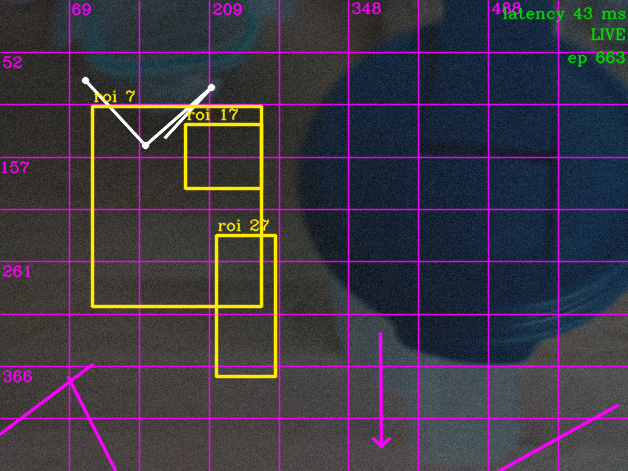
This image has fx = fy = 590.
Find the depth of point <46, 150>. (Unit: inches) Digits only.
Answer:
18.2
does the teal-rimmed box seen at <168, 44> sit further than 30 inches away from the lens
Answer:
no
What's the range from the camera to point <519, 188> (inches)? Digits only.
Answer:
8.7
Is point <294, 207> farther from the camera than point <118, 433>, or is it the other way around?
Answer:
point <294, 207>
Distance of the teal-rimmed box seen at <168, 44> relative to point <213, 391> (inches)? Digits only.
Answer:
9.6
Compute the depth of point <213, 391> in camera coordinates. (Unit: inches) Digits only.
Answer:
15.4
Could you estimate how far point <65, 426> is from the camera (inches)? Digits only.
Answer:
15.1
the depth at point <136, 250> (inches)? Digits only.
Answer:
16.9
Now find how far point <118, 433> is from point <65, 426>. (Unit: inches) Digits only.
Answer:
1.4
